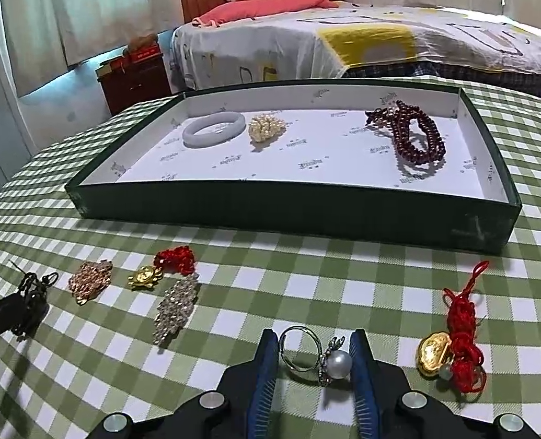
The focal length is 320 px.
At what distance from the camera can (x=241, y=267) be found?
0.581ft

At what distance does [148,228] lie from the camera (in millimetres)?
226

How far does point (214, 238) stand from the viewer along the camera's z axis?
0.662 feet

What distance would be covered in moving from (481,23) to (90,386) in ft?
5.11

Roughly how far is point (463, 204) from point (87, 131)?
61.4 centimetres

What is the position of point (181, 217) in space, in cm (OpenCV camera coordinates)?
(-6.1, -0.2, 21.6)

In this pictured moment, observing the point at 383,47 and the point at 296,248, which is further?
the point at 383,47

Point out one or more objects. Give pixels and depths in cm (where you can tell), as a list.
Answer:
- green tray (293, 208): 17.7 cm
- rhinestone clip (177, 307): 15.6 cm
- bed (367, 44): 54.1 cm
- dark red bead strand (413, 140)
- pearl (314, 359): 12.6 cm
- rose-gold brooch (91, 280): 18.8 cm

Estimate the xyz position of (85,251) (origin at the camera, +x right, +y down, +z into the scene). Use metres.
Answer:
(-0.146, 0.020, 0.222)

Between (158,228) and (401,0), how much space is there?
240.6 cm

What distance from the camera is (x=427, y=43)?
57.0cm

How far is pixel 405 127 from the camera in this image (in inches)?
9.05

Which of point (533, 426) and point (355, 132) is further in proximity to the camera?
point (355, 132)

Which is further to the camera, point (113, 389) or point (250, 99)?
point (250, 99)

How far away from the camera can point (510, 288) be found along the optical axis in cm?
12.9

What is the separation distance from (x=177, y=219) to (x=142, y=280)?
0.06 m

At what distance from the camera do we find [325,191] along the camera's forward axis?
16.1cm

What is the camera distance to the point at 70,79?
1955 mm
